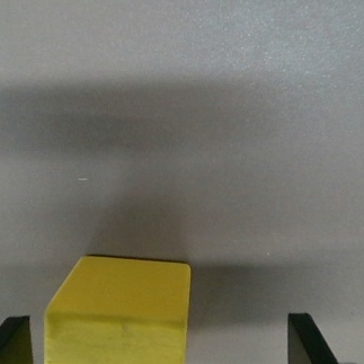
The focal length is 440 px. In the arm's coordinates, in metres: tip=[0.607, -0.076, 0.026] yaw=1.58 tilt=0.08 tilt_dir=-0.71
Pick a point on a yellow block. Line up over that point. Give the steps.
Yellow block: pixel (120, 344)
Where the gripper would land: (159, 322)
Error right in the picture ≈ -0.011 m
Error up in the picture ≈ 0.001 m
Picture right, in the arm's axes = (cos(yaw), sin(yaw)) = (cos(1.58), sin(1.58)) = (-0.009, 1.000)
Picture up, in the arm's axes = (-sin(yaw), cos(yaw)) = (-1.000, -0.009)
Move = error right × picture right + error up × picture up = -0.011 × (-0.009, 1.000) + 0.001 × (-1.000, -0.009) = (-0.001, -0.011) m
Target = tip + move = (0.607, -0.076) + (-0.001, -0.011) = (0.606, -0.087) m
Length of the move = √((-0.001)² + (-0.011)²) = 0.011 m
Lined up to begin with (within 0.02 m)? 0.011 < 0.02, so yes
